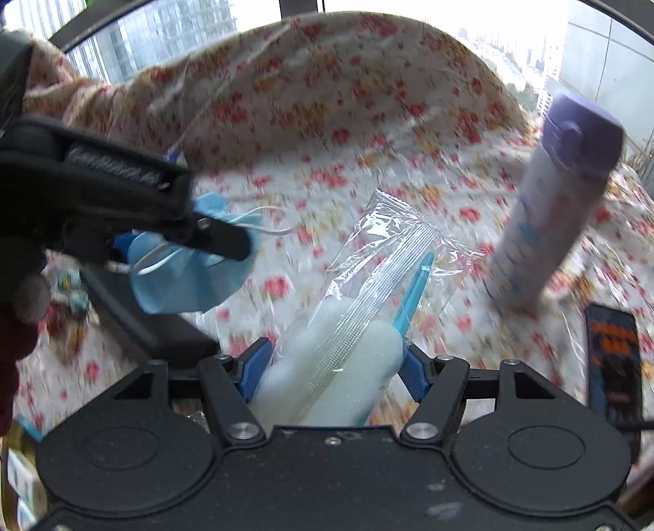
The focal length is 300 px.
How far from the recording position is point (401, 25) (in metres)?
0.33

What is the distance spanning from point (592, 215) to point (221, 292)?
243 mm

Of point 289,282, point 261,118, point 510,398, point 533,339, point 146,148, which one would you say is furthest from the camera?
point 146,148

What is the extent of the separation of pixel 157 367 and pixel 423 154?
1.318 feet

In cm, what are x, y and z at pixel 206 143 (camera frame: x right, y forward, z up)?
(-20.6, 43.1, 20.4)

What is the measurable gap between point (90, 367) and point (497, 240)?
1.541ft

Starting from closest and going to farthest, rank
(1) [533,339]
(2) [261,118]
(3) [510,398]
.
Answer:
(3) [510,398], (1) [533,339], (2) [261,118]

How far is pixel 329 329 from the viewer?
4.63 inches

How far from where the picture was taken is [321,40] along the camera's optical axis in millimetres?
344

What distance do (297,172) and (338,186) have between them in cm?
7.2

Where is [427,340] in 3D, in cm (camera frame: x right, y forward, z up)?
(7.7, 24.1, -5.8)

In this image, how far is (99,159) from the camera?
70mm

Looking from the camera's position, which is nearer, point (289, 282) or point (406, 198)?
point (289, 282)

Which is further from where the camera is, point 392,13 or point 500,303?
point 392,13

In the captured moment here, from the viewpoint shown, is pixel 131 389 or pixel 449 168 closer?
pixel 131 389

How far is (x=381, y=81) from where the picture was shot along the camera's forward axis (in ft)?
1.20

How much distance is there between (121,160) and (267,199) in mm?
309

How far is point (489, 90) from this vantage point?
38.0 centimetres

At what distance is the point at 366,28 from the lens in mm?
333

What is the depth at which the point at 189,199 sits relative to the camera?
9.7 cm

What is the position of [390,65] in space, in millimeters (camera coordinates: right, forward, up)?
(78, 353, 288)

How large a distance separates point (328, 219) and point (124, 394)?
0.30 m

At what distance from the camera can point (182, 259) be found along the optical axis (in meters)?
0.14
